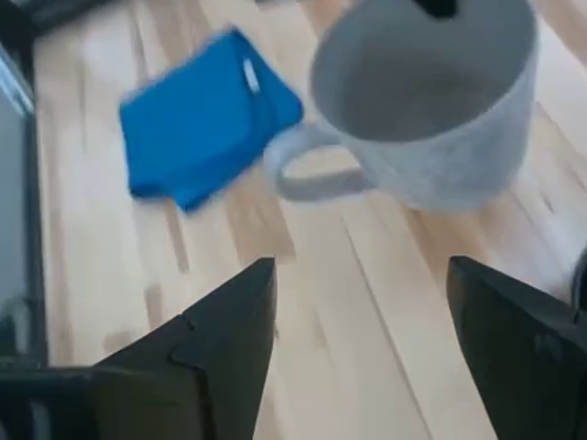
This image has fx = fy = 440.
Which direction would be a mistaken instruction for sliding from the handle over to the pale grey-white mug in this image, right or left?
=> Left
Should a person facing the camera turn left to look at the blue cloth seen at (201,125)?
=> No
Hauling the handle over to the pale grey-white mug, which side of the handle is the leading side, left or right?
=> Right
